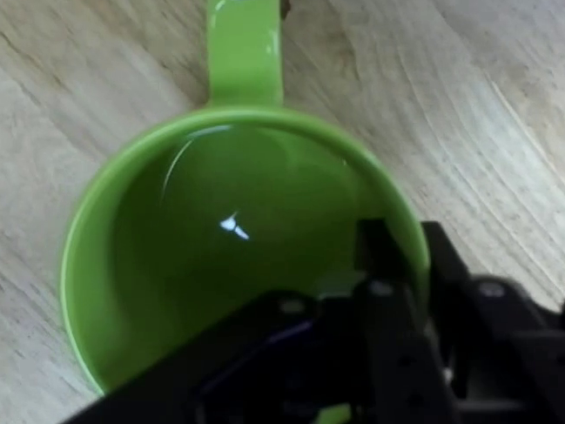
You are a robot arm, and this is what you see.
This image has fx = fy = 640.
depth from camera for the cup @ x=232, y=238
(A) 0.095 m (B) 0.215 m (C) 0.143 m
B
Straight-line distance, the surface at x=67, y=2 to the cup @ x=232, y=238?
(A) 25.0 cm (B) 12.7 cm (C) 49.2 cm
B
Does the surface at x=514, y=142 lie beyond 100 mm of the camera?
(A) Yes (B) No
A
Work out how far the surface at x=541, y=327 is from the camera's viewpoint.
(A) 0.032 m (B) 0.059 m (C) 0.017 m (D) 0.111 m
D
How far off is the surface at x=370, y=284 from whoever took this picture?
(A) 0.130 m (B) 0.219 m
A
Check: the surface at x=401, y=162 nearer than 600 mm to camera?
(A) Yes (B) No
A
